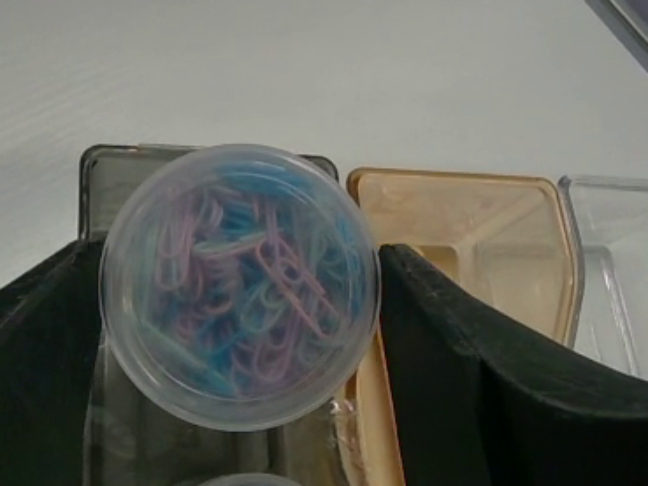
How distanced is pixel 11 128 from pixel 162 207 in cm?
14.1

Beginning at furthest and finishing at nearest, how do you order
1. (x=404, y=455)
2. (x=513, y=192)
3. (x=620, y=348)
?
(x=620, y=348)
(x=513, y=192)
(x=404, y=455)

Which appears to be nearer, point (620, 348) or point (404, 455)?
point (404, 455)

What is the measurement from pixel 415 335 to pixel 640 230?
228 mm

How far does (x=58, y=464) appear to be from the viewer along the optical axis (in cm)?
11.5

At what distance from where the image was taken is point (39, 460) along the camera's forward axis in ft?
0.348

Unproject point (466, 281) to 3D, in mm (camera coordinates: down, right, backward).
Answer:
(16, 59, -294)

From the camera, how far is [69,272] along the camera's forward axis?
0.396 ft

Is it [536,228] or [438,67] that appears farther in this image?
[438,67]

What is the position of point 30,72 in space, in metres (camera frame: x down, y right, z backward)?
(-0.067, -0.116, -0.258)

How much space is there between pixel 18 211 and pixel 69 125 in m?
0.040

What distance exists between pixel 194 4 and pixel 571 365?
0.257 metres

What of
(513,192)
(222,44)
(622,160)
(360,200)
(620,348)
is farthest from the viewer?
(622,160)

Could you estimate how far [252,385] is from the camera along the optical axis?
5.47 inches

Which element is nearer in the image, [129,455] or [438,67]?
[129,455]

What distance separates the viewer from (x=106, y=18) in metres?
0.278

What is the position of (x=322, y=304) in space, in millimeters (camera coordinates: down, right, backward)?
(12, -1, -142)

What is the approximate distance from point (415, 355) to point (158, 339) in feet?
0.171

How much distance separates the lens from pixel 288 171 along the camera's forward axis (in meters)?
0.145

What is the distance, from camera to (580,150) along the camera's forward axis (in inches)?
13.67

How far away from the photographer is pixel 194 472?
190mm

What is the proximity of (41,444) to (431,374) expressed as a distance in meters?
0.061

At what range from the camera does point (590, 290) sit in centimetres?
31.9
